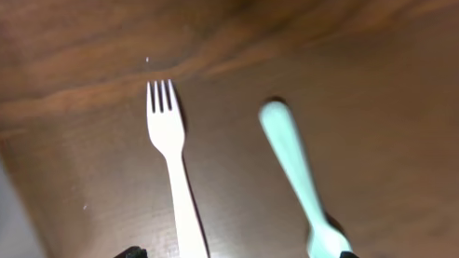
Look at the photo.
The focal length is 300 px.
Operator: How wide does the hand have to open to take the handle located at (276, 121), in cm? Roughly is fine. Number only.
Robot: 2
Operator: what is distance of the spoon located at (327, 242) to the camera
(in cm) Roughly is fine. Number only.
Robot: 24
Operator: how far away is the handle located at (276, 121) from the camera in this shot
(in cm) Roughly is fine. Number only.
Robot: 22
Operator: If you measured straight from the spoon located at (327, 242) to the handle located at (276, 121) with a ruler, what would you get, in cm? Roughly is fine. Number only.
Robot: 11
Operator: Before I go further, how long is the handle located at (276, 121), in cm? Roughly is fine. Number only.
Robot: 10
